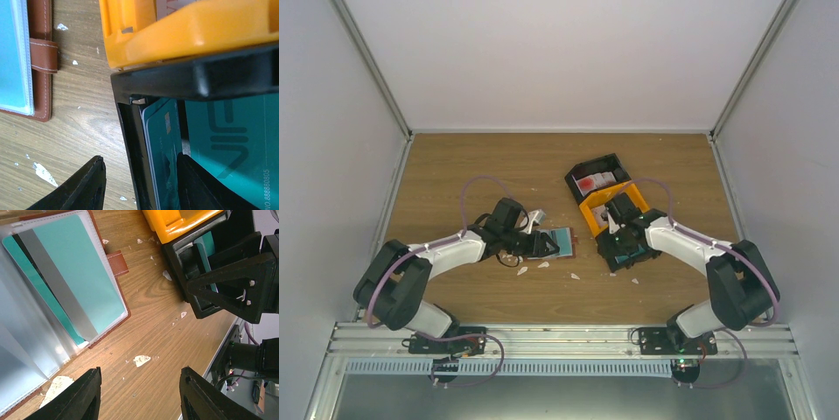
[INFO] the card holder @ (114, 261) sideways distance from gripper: Left 0.9 in.
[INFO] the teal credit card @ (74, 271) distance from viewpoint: 4.9 in.
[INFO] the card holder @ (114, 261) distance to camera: 5.9 in.
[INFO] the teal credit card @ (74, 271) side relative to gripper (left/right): Left.
